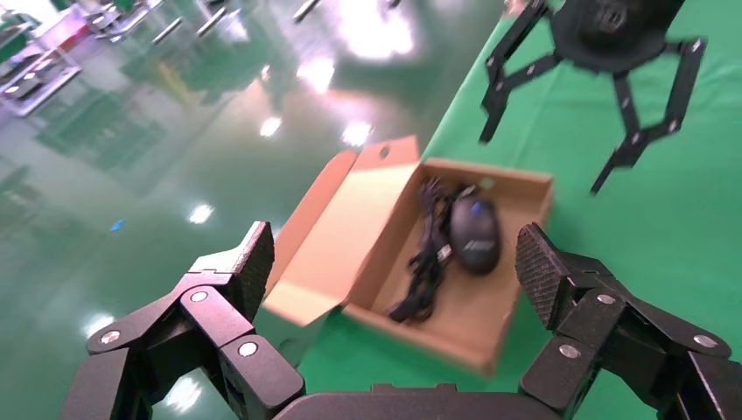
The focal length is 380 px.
Question: Before the grasp: does the black mouse fit within a 4 cm grip aperture? Return JSON.
Answer: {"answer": false}

Question: Determine the length of the black mouse. Give it in centimeters. Return JSON.
Answer: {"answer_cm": 9.5}

Question: I want to know how far the box is from the camera. Give it in centimeters. Return JSON.
Answer: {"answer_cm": 57.7}

Question: Distance, the black mouse located at (475, 227) to the box located at (346, 242), in centimeters? Return JSON.
Answer: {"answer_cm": 20.8}

